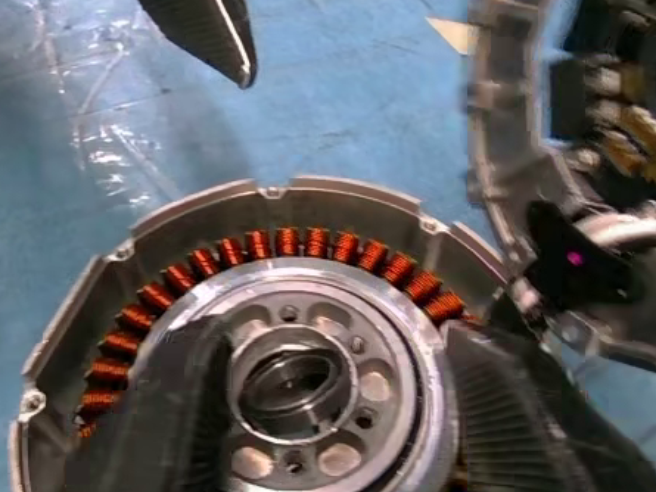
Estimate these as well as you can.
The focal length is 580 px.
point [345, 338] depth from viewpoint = 10.5 centimetres
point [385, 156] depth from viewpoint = 17.2 centimetres
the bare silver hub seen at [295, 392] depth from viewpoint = 10.1 centimetres
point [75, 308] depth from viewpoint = 9.9 centimetres
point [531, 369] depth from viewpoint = 8.2 centimetres
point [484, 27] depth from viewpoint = 10.7 centimetres
